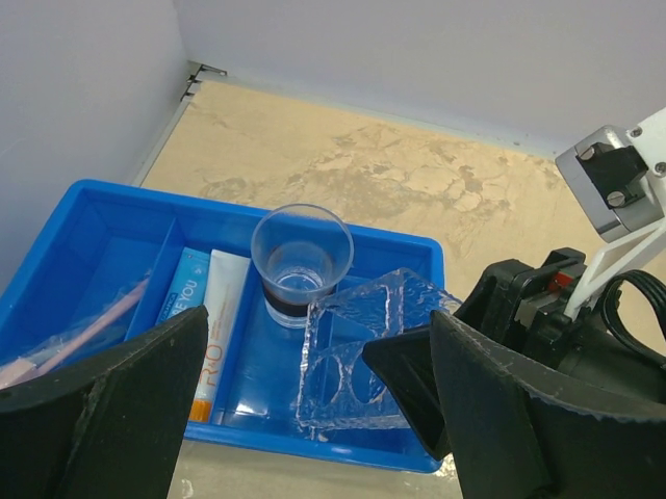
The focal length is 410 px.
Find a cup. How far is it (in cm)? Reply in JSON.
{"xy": [302, 248], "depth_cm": 38.2}
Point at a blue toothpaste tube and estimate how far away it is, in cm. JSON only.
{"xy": [185, 293], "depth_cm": 38.5}
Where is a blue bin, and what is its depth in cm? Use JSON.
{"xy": [109, 234], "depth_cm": 42.3}
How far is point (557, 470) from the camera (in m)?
0.064
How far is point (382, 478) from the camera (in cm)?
35.1
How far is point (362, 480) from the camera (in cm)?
34.8
